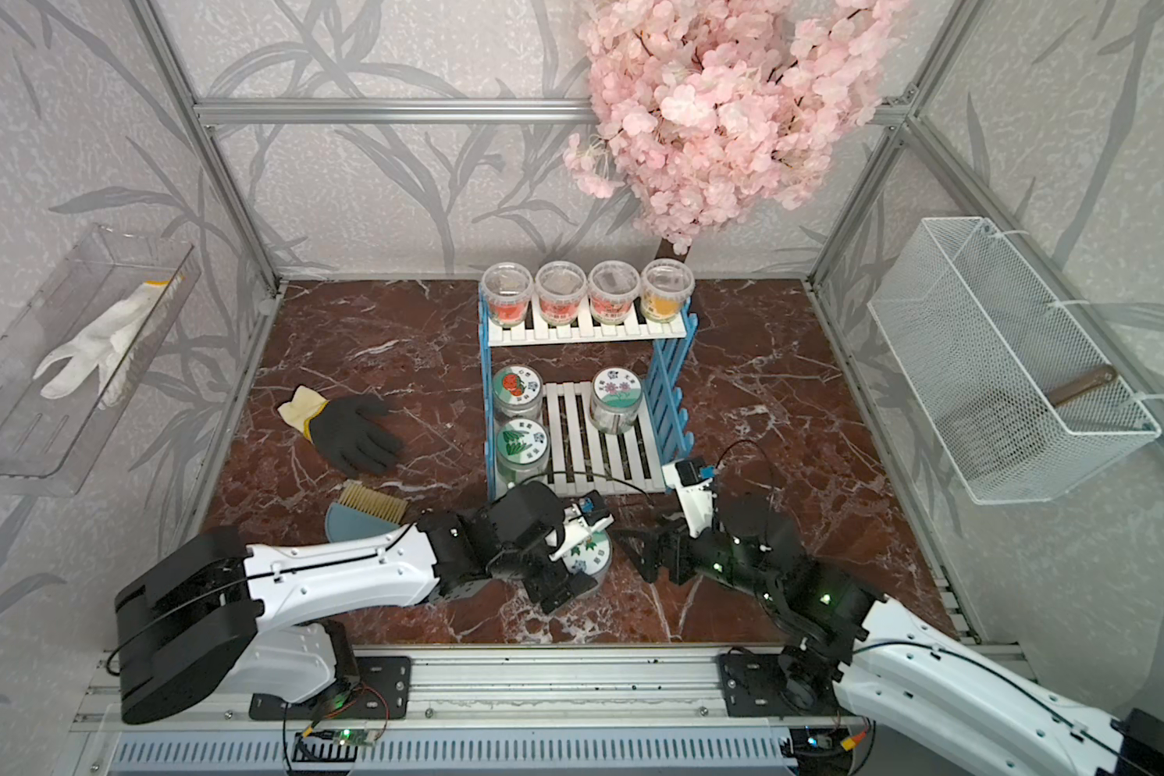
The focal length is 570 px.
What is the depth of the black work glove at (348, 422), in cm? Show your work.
Edges: (322, 450), (375, 394)
Actual size ≈ 13.2 cm
Size in the image = √((375 - 322)² + (450 - 394)²) = 77 px
Depth = focal length · actual size / size in the image = 570 · 13.2 / 77 = 97.7 cm
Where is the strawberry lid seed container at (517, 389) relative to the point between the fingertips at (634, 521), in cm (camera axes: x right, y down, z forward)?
-16.1, -16.7, 13.8
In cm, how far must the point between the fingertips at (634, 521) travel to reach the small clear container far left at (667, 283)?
33.0
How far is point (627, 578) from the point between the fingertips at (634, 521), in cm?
11.0
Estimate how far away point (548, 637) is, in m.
0.79
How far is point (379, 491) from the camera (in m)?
0.93
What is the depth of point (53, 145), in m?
0.70
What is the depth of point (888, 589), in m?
0.84
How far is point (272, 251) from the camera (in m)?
1.21
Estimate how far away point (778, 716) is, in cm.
72.7
